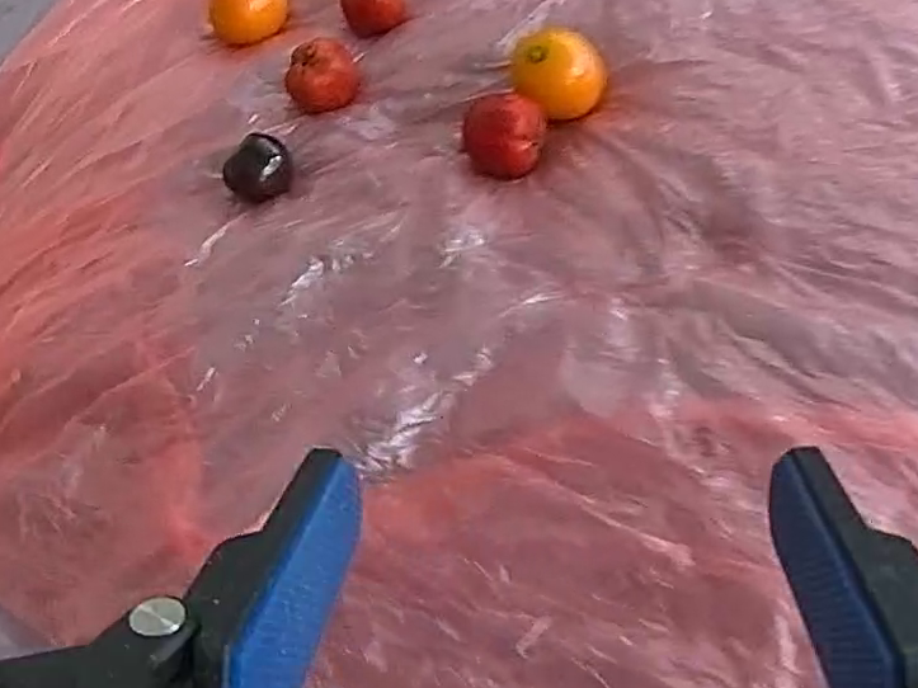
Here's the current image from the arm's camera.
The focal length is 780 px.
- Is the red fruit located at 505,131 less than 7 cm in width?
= yep
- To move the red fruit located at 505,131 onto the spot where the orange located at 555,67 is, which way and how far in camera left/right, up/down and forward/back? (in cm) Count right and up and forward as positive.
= [1.8, 2.7, 1.1]
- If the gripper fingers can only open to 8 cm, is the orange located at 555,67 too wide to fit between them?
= nope
